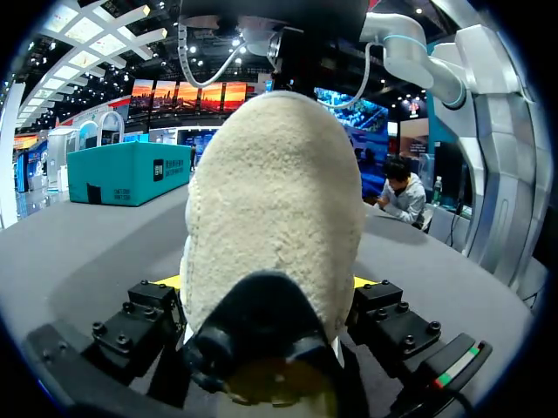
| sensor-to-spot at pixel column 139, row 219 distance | 0.26 m. |
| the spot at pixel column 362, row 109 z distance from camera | 2.29 m. |
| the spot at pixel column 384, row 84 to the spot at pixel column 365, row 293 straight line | 5.24 m. |
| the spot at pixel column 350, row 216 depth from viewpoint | 0.06 m. |
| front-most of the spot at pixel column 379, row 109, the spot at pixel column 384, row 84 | The spot at pixel column 379, row 109. |
